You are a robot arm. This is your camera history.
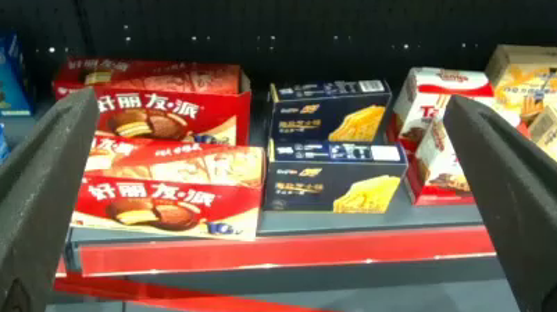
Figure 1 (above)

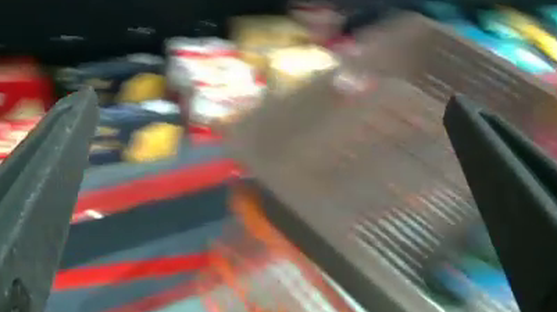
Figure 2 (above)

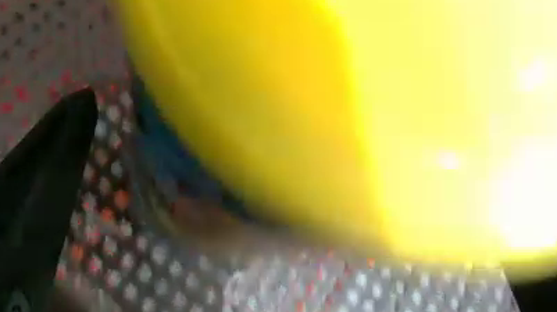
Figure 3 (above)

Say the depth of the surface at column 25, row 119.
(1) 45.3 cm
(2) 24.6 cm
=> 2
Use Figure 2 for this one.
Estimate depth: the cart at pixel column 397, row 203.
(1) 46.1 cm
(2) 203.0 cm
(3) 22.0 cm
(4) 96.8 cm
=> 1
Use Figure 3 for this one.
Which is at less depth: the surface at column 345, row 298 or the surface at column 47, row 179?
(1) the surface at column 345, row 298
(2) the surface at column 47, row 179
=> 2
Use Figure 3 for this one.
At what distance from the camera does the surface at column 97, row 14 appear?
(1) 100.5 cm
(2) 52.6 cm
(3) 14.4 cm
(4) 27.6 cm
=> 4
